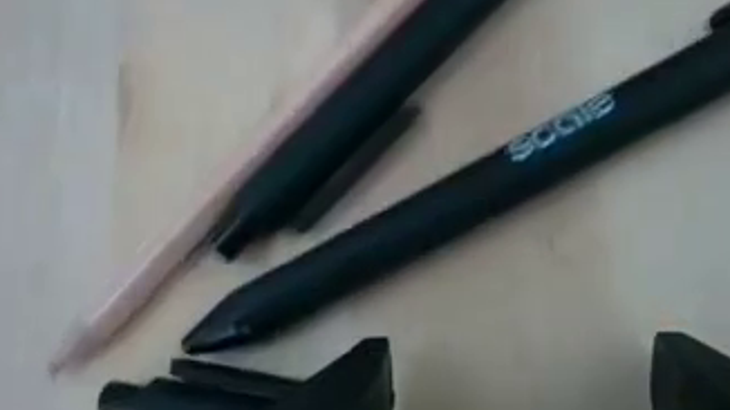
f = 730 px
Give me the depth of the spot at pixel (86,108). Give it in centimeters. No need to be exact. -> That's 16cm.
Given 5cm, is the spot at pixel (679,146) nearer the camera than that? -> No.
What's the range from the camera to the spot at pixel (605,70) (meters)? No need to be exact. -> 0.12m, roughly.
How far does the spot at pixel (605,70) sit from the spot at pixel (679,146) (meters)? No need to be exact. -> The distance is about 0.02m.
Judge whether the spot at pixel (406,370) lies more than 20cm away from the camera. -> No.
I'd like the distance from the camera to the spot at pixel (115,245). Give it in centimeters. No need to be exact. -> Roughly 14cm from the viewpoint.
